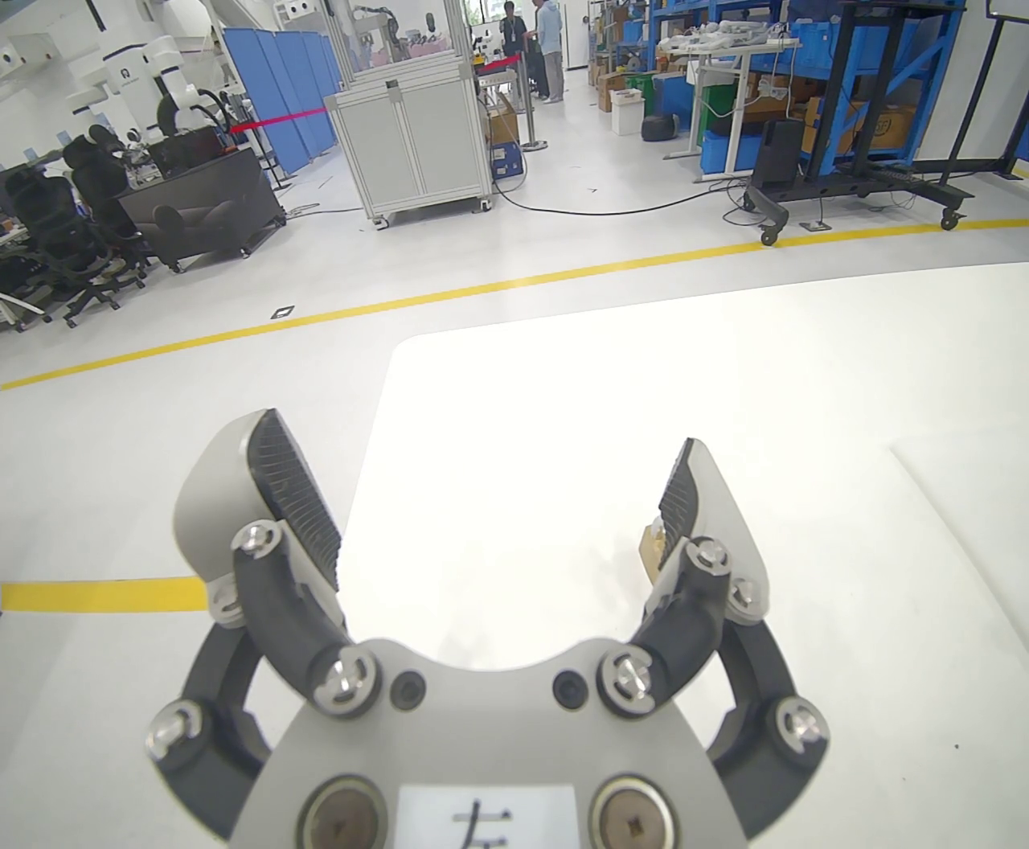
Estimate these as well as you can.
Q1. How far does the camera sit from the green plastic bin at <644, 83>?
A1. 404.9 centimeters

